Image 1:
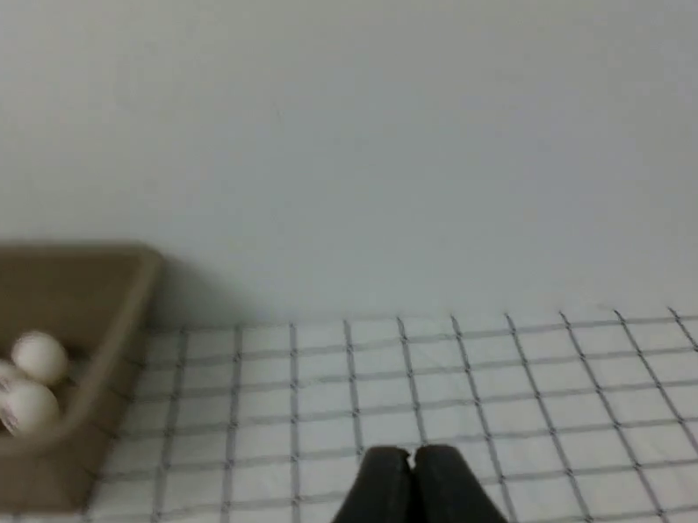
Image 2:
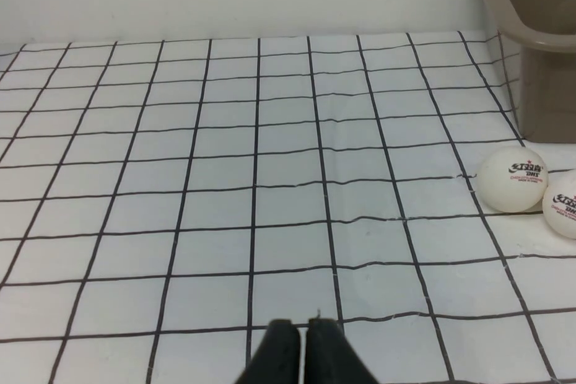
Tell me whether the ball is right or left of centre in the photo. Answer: right
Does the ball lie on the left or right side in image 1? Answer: left
